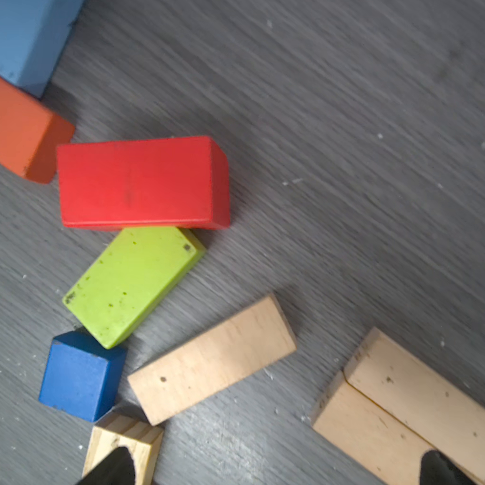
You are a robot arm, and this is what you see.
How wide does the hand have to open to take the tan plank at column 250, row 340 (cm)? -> 2.4
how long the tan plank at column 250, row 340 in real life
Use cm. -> 7.5
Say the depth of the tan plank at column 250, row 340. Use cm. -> 13.7
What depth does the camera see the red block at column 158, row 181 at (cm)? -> 11.9
